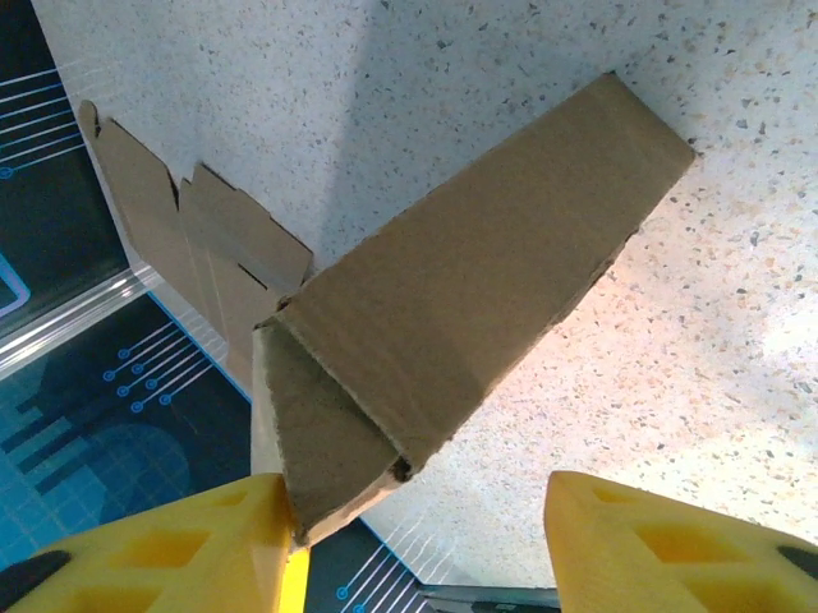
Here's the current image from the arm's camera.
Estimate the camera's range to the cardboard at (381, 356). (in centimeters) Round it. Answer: 9 centimeters
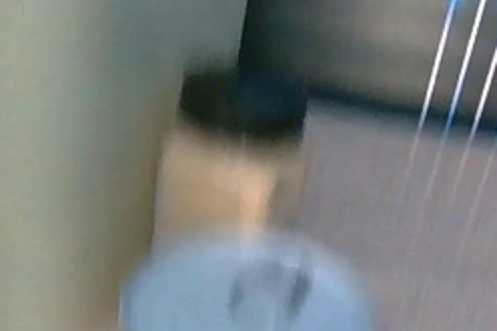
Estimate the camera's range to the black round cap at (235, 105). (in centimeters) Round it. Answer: 25 centimeters
